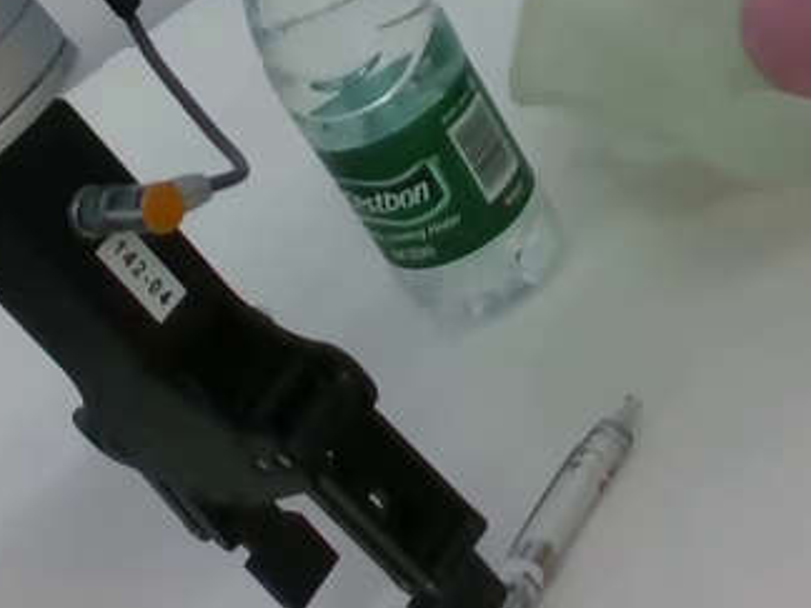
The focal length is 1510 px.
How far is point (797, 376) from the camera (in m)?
0.420
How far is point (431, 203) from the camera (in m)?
0.483
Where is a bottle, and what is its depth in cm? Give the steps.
Pixel: (369, 66)
Edges: (294, 116), (446, 19)
Apparent size = √((446 - 294)² + (116 - 19)²) = 180 px
True size ≈ 5.7 cm
Distance = focal length · true size / apparent size = 1510 · 5.7 / 180 = 47.8 cm
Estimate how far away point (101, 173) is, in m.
0.331
